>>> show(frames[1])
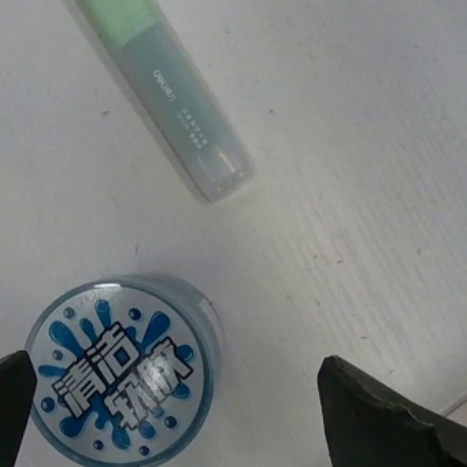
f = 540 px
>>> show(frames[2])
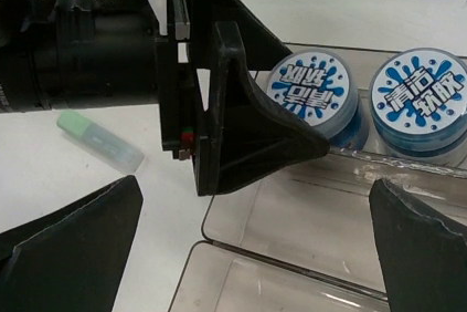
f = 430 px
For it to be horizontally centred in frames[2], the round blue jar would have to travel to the left.
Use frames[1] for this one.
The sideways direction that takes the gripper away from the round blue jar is right.
